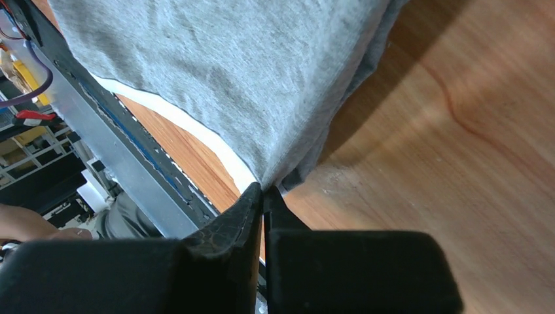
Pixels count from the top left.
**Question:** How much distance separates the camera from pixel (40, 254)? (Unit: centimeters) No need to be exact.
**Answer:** roughly 3 centimeters

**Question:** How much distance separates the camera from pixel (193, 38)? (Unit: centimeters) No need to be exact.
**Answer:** roughly 13 centimeters

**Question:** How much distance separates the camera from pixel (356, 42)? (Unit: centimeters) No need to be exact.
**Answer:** roughly 8 centimeters

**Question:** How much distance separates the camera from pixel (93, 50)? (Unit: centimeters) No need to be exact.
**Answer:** roughly 17 centimeters

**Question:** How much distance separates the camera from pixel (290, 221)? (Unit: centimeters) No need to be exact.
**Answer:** roughly 9 centimeters

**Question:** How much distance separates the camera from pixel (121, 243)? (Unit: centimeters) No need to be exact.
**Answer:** roughly 3 centimeters

